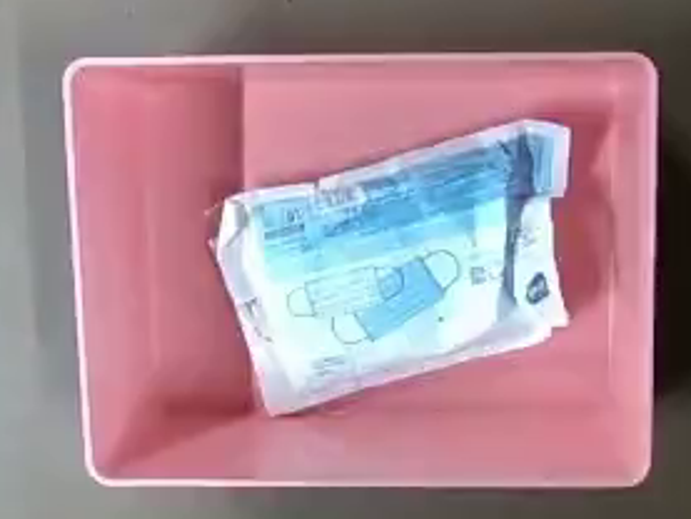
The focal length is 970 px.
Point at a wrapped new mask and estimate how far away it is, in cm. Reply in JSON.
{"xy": [392, 270], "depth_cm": 60.5}
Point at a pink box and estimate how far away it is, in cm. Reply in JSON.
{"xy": [138, 425], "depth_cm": 60.4}
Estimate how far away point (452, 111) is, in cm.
61.8
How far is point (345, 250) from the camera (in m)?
0.604
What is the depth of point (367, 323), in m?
0.612
